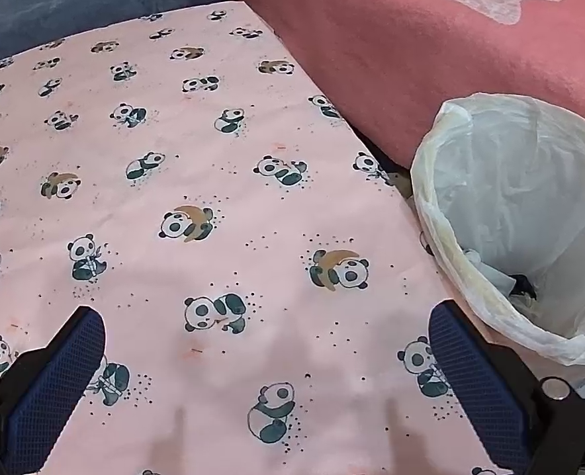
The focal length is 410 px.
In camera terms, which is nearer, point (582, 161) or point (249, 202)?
point (249, 202)

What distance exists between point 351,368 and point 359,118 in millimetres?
450

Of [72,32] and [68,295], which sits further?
[72,32]

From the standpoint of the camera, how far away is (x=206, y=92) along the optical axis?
0.345m

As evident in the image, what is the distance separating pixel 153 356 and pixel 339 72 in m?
0.494

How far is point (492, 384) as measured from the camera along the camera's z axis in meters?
0.076

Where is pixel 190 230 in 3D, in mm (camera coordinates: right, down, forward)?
(-65, -4, 256)

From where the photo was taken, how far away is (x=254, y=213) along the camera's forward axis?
0.266 meters

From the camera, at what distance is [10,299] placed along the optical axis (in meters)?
0.221

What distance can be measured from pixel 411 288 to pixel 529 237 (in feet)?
0.910

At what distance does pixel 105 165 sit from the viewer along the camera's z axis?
292 millimetres

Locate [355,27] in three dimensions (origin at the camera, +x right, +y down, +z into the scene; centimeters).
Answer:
(8.9, -28.0, 49.3)

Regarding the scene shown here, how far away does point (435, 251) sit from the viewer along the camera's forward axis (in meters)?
0.238

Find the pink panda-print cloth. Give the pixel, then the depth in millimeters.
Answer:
[104, 181], 282 millimeters

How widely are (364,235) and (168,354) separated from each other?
13.8 centimetres

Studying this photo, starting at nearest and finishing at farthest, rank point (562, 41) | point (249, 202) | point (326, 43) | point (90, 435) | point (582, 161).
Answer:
point (90, 435)
point (249, 202)
point (582, 161)
point (562, 41)
point (326, 43)

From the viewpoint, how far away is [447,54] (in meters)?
0.409

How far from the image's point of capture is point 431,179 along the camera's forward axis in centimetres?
26.2
